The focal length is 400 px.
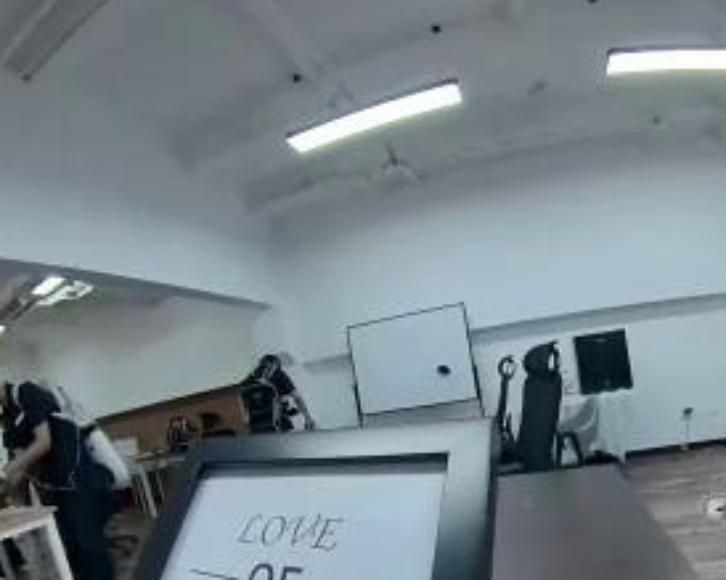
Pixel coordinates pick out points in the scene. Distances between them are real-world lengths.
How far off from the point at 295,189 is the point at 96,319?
3.581 m

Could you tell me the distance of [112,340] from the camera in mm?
5434

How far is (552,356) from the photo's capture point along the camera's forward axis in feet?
5.706

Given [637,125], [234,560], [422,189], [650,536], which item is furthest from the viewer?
[422,189]

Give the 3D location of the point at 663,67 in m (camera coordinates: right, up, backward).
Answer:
(1.833, 1.633, -2.189)

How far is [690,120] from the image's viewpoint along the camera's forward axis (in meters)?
3.068

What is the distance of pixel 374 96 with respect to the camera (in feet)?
11.198

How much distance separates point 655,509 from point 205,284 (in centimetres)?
389.7

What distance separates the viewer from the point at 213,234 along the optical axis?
386.9 centimetres

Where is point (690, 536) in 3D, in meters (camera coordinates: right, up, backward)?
(1.691, -1.197, -1.349)

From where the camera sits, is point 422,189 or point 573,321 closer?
point 573,321

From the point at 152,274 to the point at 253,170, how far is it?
1584mm

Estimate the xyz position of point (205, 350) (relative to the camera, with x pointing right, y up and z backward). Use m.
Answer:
(-1.922, -0.663, -4.872)

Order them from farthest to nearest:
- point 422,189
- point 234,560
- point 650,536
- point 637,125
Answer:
point 422,189, point 637,125, point 650,536, point 234,560

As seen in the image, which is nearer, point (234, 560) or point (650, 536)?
point (234, 560)

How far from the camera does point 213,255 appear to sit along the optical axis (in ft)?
12.423

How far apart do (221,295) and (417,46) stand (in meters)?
2.581

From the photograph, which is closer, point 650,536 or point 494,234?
point 650,536

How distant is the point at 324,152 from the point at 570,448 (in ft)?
11.162

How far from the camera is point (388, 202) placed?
170.35 inches

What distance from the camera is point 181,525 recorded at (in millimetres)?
136

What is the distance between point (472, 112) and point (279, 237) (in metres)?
2.444

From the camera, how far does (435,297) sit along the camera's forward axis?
394.0 centimetres
